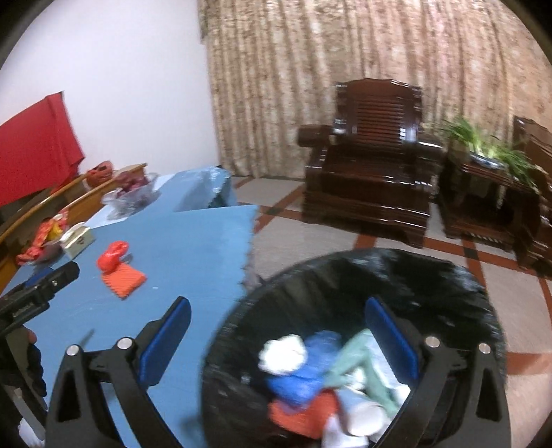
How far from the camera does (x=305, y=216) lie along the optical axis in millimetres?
1421

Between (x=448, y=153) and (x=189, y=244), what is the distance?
5.597 feet

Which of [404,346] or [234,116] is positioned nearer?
[404,346]

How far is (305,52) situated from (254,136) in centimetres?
108.7

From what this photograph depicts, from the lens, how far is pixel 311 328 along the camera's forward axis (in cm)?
28.3

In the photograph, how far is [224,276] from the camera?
0.344 m

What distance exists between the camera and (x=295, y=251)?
1.179 metres

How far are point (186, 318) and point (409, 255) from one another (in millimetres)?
286

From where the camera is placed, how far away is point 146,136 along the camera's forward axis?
5.541 ft

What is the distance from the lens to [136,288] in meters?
0.326

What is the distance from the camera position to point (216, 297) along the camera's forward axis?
303 mm

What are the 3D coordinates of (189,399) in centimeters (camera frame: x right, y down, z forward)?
(-9.5, 18.9, 16.2)

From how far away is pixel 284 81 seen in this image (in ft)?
5.915

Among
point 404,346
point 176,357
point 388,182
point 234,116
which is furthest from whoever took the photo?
point 234,116

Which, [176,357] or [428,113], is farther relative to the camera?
[428,113]

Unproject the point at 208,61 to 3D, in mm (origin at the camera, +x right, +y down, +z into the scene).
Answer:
(-833, -2025, 2027)

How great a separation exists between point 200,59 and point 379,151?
2281 millimetres

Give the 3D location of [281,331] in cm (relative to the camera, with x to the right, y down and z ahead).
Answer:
(0.7, 14.4, 26.3)

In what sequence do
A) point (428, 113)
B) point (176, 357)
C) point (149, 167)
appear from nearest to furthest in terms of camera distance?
1. point (176, 357)
2. point (428, 113)
3. point (149, 167)

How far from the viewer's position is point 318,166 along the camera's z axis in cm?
125.1

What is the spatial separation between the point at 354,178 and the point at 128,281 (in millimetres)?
1121

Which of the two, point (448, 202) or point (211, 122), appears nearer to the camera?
point (448, 202)

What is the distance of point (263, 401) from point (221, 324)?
100mm
